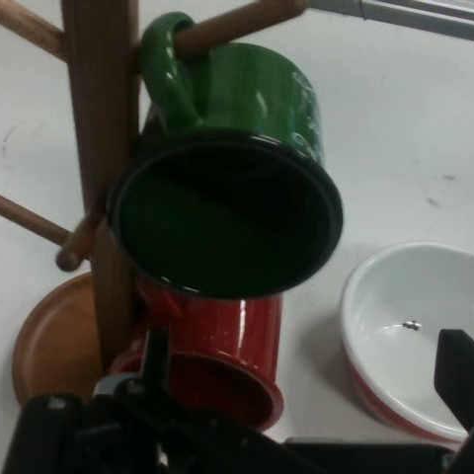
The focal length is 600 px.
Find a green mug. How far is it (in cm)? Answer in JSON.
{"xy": [225, 211], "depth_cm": 28.3}
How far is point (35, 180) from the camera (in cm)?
54.6
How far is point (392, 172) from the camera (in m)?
0.589
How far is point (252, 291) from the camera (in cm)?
25.6
